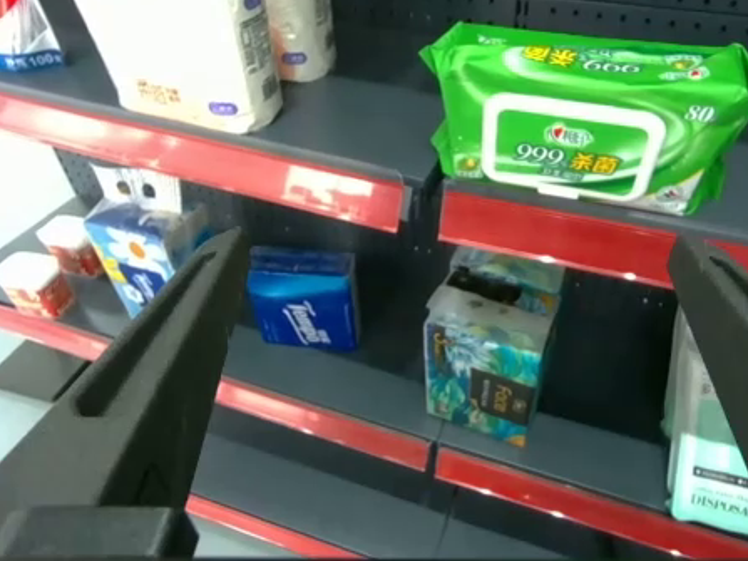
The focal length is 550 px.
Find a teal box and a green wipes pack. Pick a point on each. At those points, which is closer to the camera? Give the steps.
Teal box: pixel (486, 339), depth ≈ 57.9 cm
Green wipes pack: pixel (591, 118), depth ≈ 34.7 cm
Compare the depths: 34.7 < 57.9
Closer: green wipes pack
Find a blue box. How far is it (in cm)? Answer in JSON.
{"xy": [300, 282], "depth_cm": 72.3}
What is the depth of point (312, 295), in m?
0.73
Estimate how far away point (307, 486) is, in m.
1.05
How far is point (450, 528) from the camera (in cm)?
99.2
